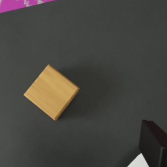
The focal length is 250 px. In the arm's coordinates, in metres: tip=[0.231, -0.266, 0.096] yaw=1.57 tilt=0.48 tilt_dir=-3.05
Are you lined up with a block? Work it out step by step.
Block: at (52, 92)
Where the gripper would land: (58, 126)
Offset right in the image ≈ -0.004 m
Offset up in the image ≈ 0.029 m
Image right, in the arm's axes = (cos(yaw), sin(yaw)) = (cos(1.57), sin(1.57)) = (0.001, 1.000)
Image up, in the arm's axes = (-sin(yaw), cos(yaw)) = (-1.000, 0.001)
Move = offset right × image right + offset up × image up = -0.004 × (0.001, 1.000) + 0.029 × (-1.000, 0.001) = (-0.029, -0.004) m
Goal = tip + move = (0.231, -0.266) + (-0.029, -0.004) = (0.202, -0.270) m
Length of the move = √((-0.029)² + (-0.004)²) = 0.029 m
Lined up (within 0.02 m)? 0.029 ≥ 0.02, so no
